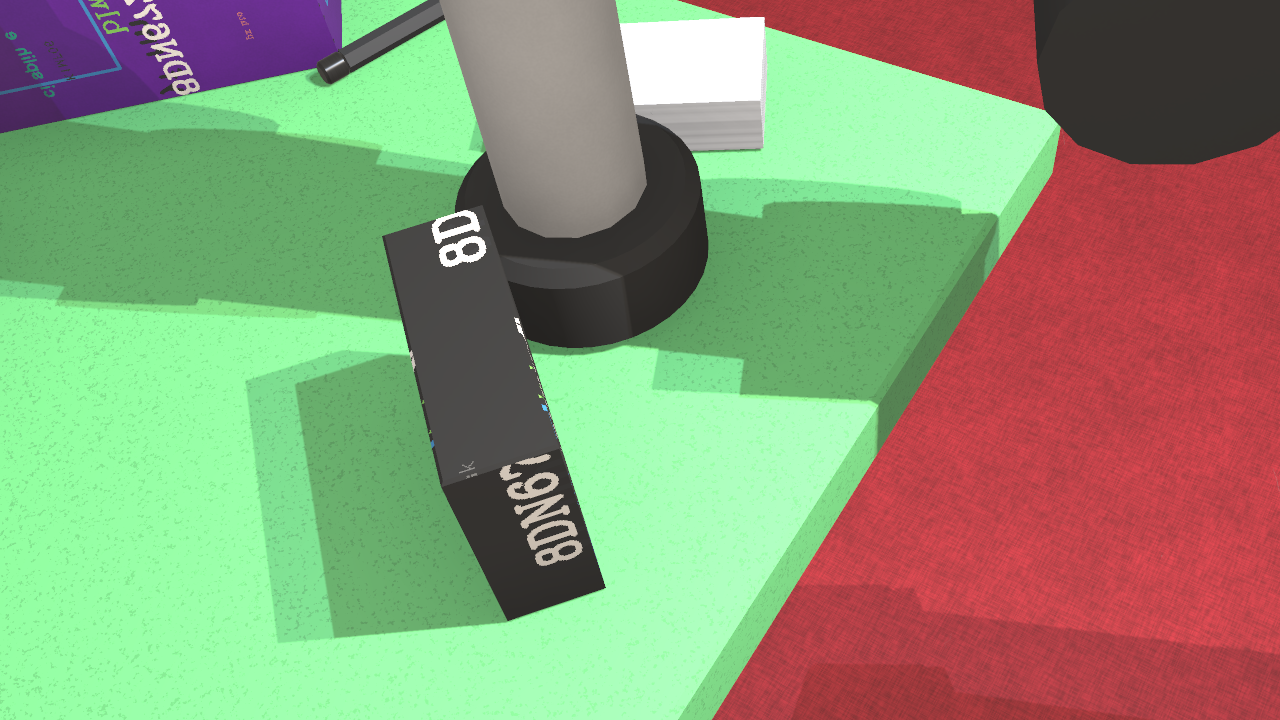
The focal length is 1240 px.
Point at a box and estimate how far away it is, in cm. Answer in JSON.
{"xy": [489, 415], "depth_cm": 27.4}
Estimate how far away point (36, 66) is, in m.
0.45
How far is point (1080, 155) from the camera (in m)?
1.33
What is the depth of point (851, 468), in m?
0.35
